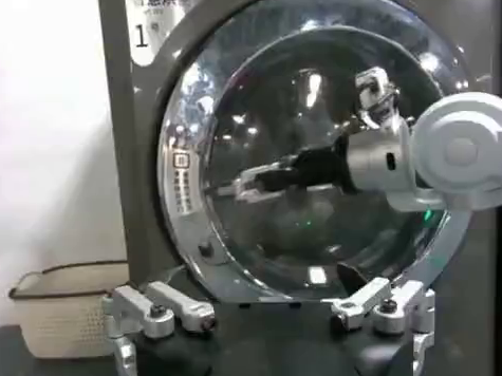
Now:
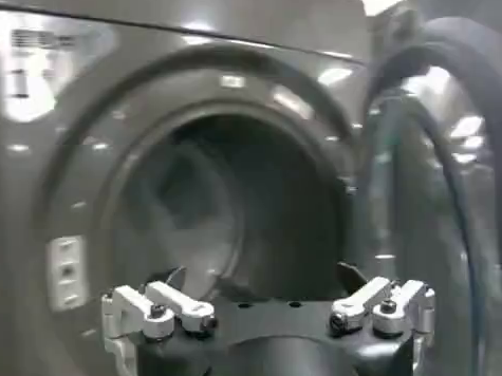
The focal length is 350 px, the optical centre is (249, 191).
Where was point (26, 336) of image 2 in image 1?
[153, 222]
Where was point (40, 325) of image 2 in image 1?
[161, 216]
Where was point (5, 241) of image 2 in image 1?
[137, 155]
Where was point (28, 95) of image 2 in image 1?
[147, 44]
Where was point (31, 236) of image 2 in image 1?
[152, 152]
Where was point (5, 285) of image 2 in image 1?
[139, 186]
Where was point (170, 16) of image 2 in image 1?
out of view
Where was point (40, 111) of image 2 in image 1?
[154, 56]
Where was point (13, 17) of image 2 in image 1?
out of view
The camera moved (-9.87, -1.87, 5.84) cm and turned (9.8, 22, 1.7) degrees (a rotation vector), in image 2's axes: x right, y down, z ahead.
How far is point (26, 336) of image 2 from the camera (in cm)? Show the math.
Match in image 1: (153, 222)
Lens distortion: small
Corrected for the turn = (153, 222) rotated by (-9.8, -22, -1.7) degrees = (-23, 304)
Shift in x = -23 - 26 = -49 px
Pixels from centre = -23 - 249 = -272 px
Depth = (focal length · move right - pixels from centre · move ahead) / shift = (350 · (-9.87) - (-272) · 5.84) / (-49) = (-3454.5 - (-1588.48)) / (-49) = -1866.02 / (-49) = 38.1 cm
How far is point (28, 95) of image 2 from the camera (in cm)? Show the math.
Match in image 1: (147, 44)
Lens distortion: small
Corrected for the turn = (147, 44) rotated by (-9.8, -22, -1.7) degrees = (-19, 93)
Shift in x = -19 - 28 = -47 px
Pixels from centre = -19 - 249 = -268 px
Depth = (focal length · move right - pixels from centre · move ahead) / shift = (350 · (-9.87) - (-268) · 5.84) / (-47) = (-3454.5 - (-1565.12)) / (-47) = -1889.38 / (-47) = 40.2 cm
